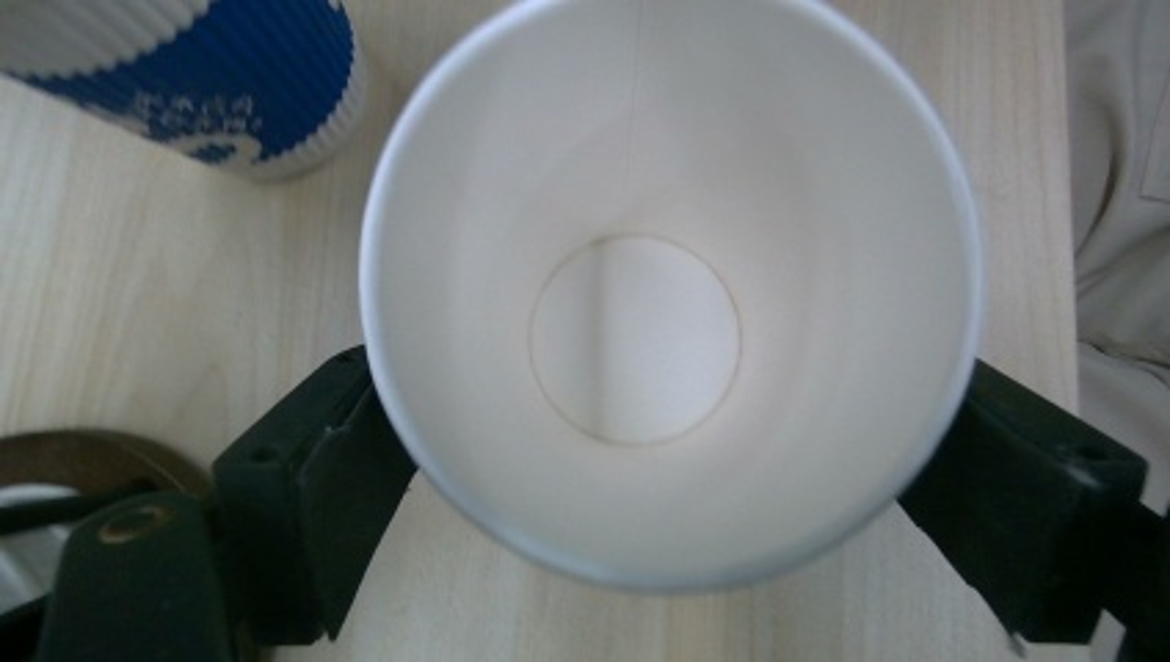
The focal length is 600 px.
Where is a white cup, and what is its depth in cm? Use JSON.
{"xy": [671, 235], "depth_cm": 14.2}
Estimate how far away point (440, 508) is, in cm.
16.1
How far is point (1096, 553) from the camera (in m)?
0.061
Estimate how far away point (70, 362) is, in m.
0.170
